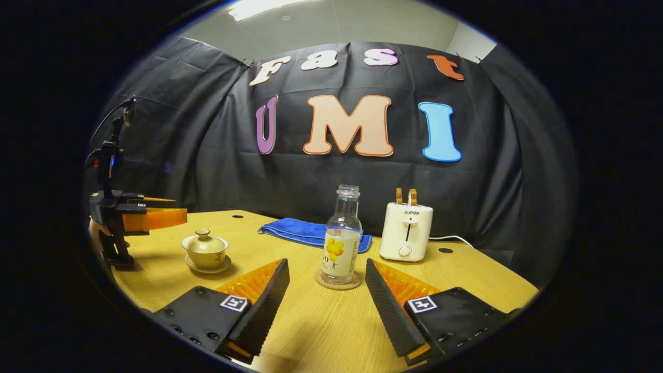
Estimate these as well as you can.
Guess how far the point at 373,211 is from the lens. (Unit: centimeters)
58.1 cm
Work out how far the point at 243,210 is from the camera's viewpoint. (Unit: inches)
31.1 in
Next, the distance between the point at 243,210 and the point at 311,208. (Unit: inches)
16.4 in
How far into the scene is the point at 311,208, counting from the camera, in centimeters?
66.1 cm
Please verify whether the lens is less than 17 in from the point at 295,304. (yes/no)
yes
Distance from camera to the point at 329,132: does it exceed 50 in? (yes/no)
no
